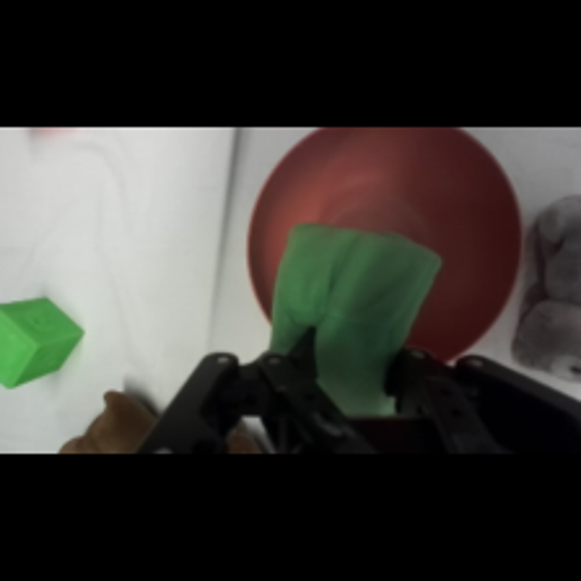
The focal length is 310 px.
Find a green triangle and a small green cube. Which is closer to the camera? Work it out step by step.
Green triangle: pixel (354, 304), depth ≈ 13.1 cm
Small green cube: pixel (35, 341), depth ≈ 27.2 cm
Compare the depths: 13.1 < 27.2
Answer: green triangle
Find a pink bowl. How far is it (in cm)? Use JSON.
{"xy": [455, 221], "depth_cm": 22.9}
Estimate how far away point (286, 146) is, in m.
0.266
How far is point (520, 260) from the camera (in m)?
0.188
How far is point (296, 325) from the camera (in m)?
0.141
